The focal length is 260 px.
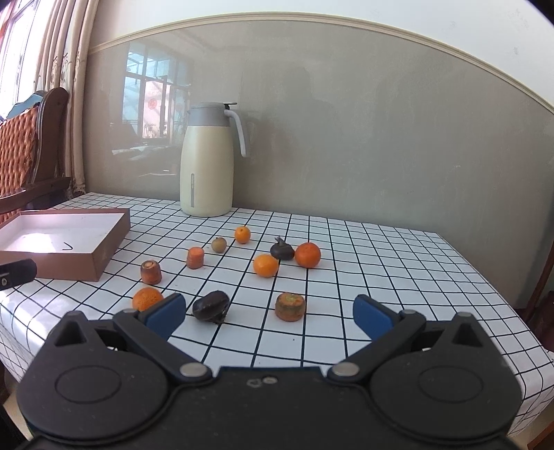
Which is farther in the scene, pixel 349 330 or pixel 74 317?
pixel 349 330

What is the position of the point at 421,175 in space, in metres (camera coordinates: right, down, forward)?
(0.416, -0.169, 0.618)

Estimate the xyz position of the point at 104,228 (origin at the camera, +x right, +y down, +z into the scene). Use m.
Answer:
(-0.364, -0.017, 0.478)

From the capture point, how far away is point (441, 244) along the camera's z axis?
56.5cm

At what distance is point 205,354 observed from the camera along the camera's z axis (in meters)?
0.235

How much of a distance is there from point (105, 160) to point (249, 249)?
67.5 cm

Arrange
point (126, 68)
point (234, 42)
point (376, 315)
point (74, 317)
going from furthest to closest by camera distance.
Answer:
point (126, 68)
point (234, 42)
point (376, 315)
point (74, 317)

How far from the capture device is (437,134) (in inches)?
22.43

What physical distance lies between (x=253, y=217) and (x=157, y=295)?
0.390 meters

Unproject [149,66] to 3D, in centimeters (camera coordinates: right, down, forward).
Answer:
(-38.3, -53.0, 61.3)

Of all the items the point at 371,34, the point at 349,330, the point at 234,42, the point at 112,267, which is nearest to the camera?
the point at 349,330

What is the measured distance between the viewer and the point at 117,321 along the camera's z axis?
2.92 inches

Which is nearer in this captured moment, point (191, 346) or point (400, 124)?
point (191, 346)

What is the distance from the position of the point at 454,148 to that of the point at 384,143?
0.227m

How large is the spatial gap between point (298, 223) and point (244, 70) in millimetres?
441

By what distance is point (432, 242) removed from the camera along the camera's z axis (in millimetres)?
571

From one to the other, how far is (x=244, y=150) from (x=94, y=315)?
454 mm

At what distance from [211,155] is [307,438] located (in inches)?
23.05

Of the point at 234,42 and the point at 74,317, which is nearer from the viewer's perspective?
the point at 74,317

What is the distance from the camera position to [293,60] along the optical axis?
0.567 m

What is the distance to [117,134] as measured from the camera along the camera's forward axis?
70.5cm

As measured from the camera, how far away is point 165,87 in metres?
0.634

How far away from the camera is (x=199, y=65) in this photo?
601mm
